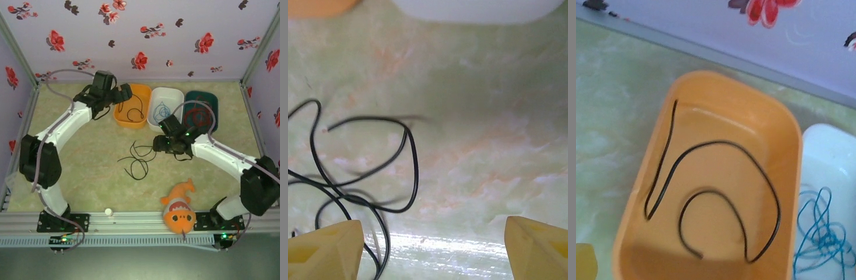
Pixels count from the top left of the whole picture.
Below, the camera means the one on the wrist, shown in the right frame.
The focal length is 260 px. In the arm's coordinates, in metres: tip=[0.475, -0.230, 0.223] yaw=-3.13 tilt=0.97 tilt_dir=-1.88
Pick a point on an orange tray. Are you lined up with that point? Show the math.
Orange tray: pixel (662, 267)
Where the gripper would land if lowered vertically: (644, 256)
Gap right in the picture ≈ 0.020 m
Gap up in the picture ≈ -0.010 m
Picture right, in the arm's axes = (cos(yaw), sin(yaw)) = (cos(-3.13), sin(-3.13)) = (-1.000, -0.012)
Picture up, in the arm's axes = (-sin(yaw), cos(yaw)) = (0.012, -1.000)
Move = gap right * picture right + gap up * picture up = 0.020 * (-1.000, -0.012) + (-0.010) * (0.012, -1.000) = (-0.020, 0.010) m
Target = tip + move = (0.475, -0.230) + (-0.020, 0.010) = (0.455, -0.220) m
Length of the move = sqrt((-0.020)^2 + 0.010^2) = 0.022 m
Lined up (within 0.02 m)? 0.022 >= 0.02, so no
